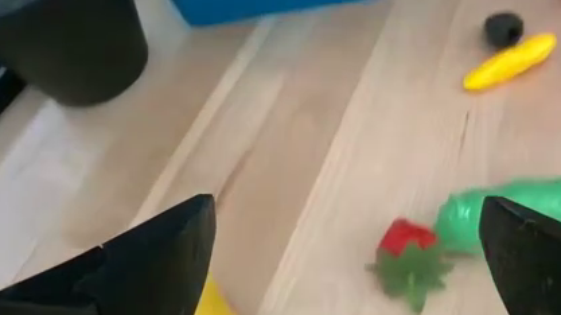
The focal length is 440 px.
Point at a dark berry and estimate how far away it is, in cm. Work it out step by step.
Pixel: (503, 24)
Edges: (503, 12), (503, 47)
Size in pixels = 47 - 12 = 35 px
True size ~ 2.3 cm
Depth = focal length * true size / size in pixels = 440 * 2.3 / 35 = 28.9 cm
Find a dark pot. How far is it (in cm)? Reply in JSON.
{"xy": [66, 41], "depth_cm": 25.3}
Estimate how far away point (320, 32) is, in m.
0.322
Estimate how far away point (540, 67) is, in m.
0.283
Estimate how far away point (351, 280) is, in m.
0.224
